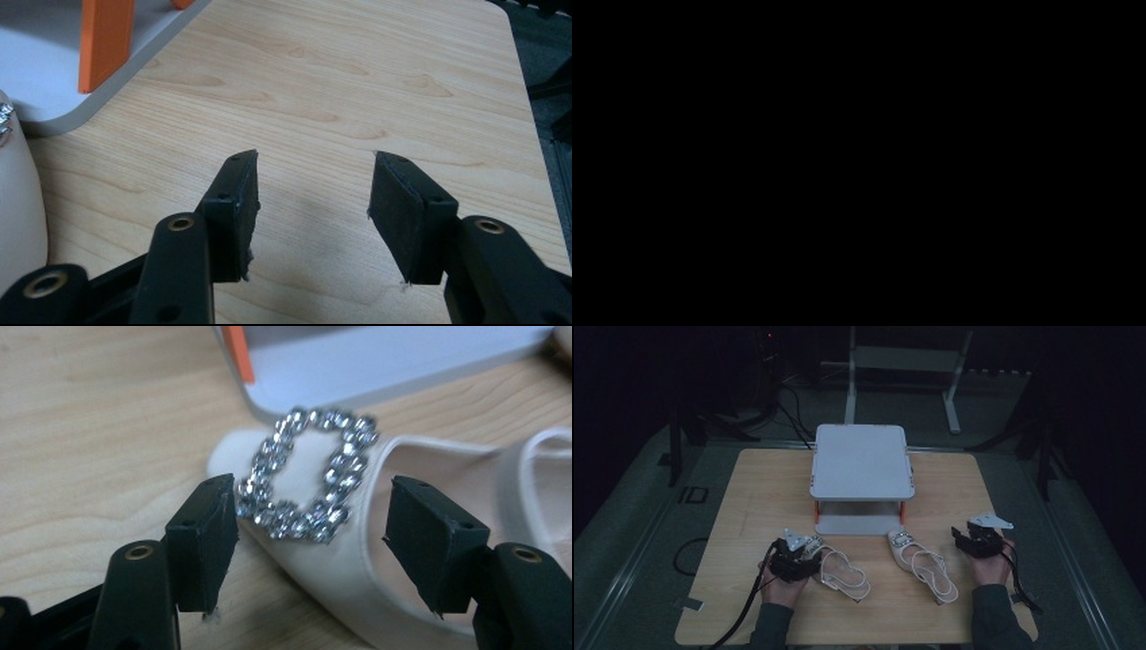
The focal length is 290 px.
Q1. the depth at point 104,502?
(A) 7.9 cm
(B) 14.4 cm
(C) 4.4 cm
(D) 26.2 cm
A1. B

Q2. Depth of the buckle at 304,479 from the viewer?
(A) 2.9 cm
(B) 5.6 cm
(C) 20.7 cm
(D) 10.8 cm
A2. D

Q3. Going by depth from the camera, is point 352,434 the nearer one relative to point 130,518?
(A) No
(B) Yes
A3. B

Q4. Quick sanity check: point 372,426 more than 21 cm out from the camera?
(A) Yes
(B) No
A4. B

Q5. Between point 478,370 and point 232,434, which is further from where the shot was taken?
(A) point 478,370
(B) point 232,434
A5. A

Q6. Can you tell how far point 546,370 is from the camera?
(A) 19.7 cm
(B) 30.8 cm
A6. A

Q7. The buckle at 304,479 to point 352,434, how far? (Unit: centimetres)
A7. 2.5 cm

